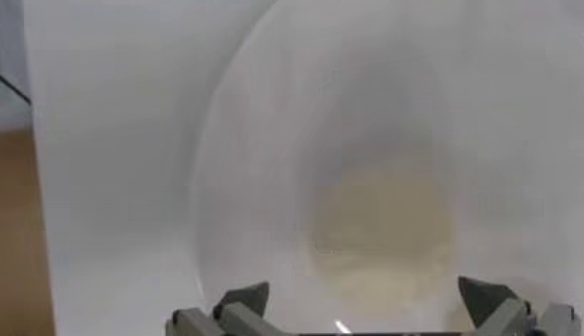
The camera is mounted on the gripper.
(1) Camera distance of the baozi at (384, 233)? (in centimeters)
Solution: It's 26.5 cm away.
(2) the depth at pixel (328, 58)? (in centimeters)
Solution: Somewhere near 24.6 cm.
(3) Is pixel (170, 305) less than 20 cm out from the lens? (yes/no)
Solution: No
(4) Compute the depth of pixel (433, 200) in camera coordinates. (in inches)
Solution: 10.4 in, roughly.
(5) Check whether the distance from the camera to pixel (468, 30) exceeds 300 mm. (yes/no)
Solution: No
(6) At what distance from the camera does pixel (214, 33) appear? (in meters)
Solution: Around 0.263 m.
